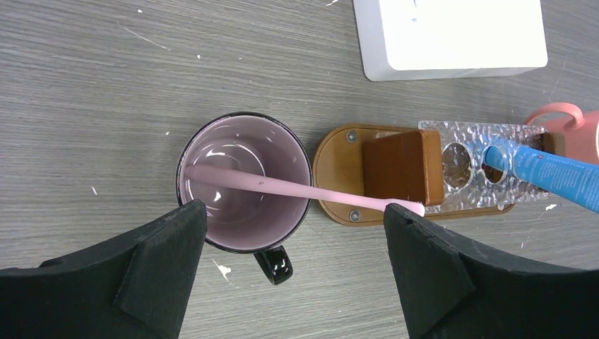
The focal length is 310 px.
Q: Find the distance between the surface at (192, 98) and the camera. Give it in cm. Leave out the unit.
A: 26.2
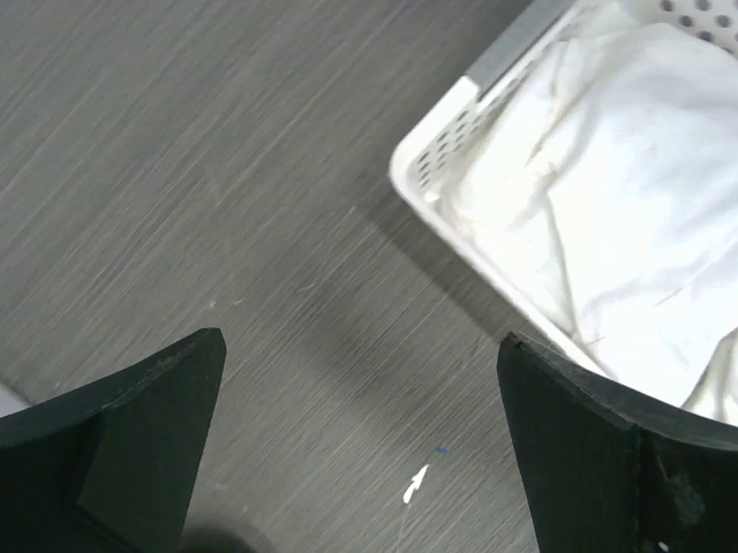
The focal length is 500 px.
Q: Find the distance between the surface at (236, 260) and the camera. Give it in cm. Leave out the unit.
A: 33.7
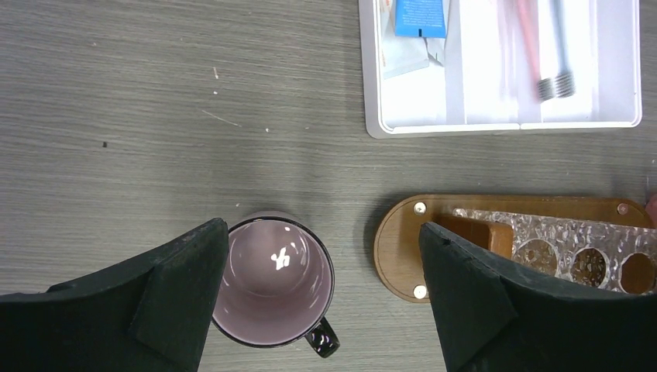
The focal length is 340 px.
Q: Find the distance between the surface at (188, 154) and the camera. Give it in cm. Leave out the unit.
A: 29.4
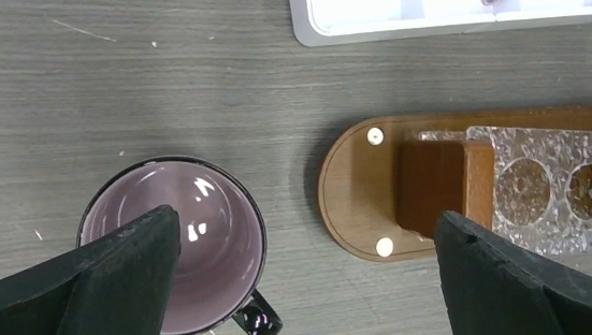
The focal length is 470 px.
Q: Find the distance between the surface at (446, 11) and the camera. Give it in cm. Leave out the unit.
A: 34.4
